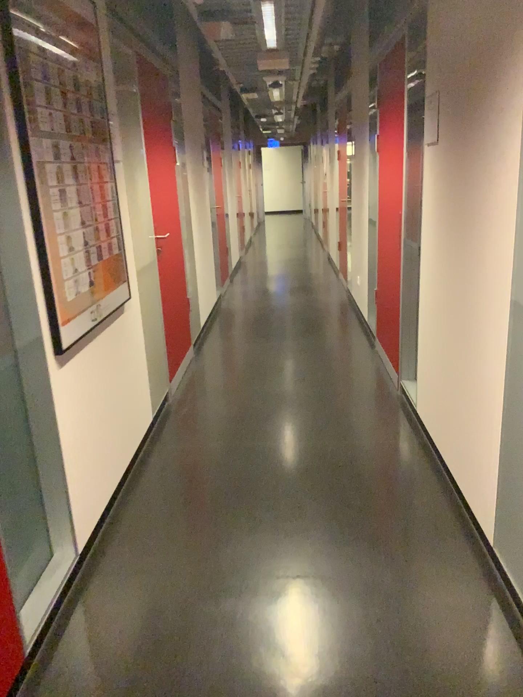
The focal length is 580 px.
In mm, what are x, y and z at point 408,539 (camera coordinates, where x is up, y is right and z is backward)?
(-771, 576, -2256)

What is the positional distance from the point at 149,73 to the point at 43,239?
2022 mm

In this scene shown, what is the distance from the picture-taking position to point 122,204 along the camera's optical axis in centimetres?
297

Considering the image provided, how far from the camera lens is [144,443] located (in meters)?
3.18

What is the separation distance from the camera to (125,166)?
123 inches

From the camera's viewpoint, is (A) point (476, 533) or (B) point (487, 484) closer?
(B) point (487, 484)

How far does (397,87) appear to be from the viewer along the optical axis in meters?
3.31

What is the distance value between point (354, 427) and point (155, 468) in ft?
3.68

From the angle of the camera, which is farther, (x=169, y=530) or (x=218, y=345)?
(x=218, y=345)

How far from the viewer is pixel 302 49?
4.34m

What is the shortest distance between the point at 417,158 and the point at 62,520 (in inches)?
105

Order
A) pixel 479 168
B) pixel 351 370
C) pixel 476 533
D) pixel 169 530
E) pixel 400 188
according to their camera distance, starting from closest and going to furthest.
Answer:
pixel 479 168
pixel 476 533
pixel 169 530
pixel 400 188
pixel 351 370

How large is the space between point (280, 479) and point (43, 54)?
198 centimetres

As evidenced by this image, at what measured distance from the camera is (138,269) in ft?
10.6

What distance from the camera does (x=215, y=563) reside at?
7.14 feet

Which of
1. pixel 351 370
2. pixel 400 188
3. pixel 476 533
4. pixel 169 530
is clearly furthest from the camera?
pixel 351 370

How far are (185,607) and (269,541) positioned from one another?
451 millimetres

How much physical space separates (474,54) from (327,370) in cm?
250

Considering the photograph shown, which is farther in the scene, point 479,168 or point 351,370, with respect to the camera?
point 351,370

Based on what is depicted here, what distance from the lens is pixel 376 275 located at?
3994 millimetres

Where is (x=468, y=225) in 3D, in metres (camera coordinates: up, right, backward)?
(0.43, 0.78, -2.16)

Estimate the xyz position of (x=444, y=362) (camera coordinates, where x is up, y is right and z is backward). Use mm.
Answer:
(-96, 826, -2611)

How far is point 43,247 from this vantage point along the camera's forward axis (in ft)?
6.19
